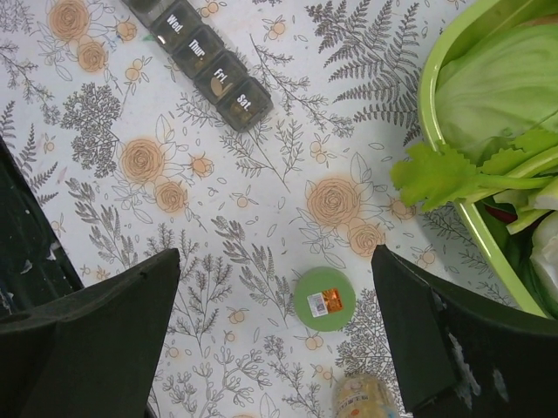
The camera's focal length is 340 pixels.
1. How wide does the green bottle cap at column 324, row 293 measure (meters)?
Probably around 0.048 m.
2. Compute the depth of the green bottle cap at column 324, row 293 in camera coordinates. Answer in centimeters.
Close to 27.1 cm.
